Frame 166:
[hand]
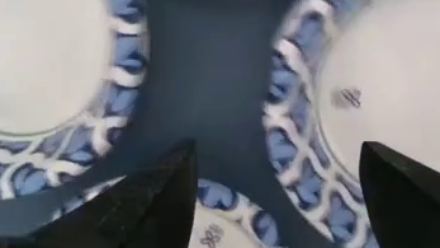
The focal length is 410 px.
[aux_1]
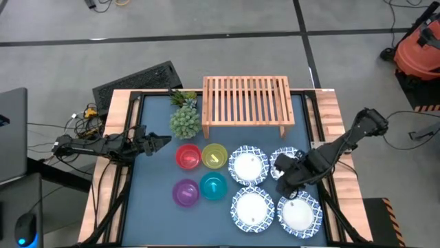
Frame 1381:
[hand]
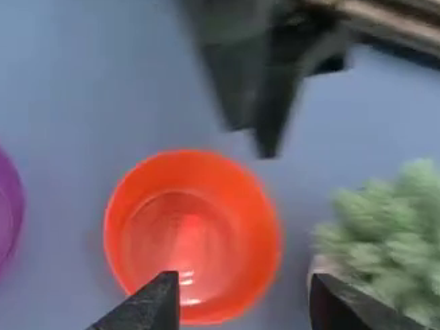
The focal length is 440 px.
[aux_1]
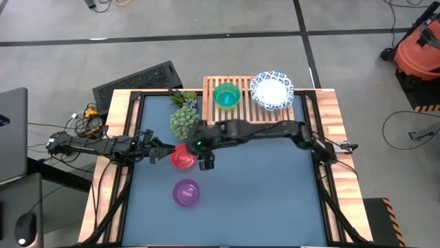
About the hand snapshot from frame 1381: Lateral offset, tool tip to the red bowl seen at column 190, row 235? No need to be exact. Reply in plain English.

Something like 20 millimeters left.

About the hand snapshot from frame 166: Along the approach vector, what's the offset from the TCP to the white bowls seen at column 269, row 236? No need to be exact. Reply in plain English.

About 69 millimeters along the axis.

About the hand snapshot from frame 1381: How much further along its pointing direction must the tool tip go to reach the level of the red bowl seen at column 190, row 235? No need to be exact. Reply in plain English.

225 millimeters from the fingertips.

